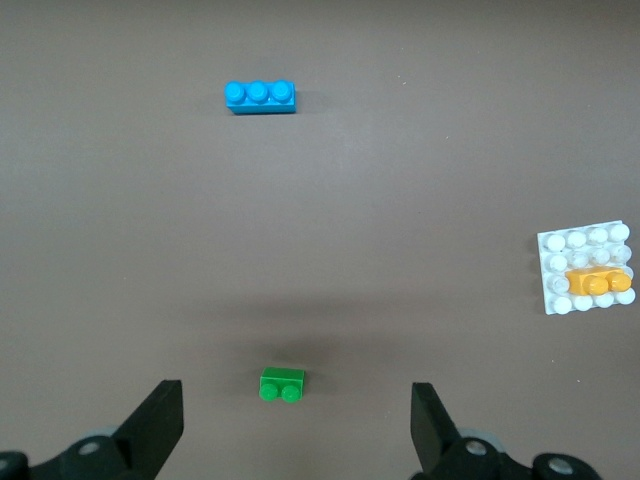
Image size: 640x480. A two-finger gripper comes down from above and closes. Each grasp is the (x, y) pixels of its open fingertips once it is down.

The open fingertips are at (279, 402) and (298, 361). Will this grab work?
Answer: Yes

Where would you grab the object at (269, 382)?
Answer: [[253, 372], [310, 389]]

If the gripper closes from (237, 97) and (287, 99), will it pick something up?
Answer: No

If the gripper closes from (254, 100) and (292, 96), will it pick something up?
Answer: No

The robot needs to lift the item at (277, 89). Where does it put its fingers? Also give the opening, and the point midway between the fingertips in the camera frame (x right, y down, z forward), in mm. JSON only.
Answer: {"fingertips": [[260, 72], [264, 124]], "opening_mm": 72, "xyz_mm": [-86, -208, 551]}

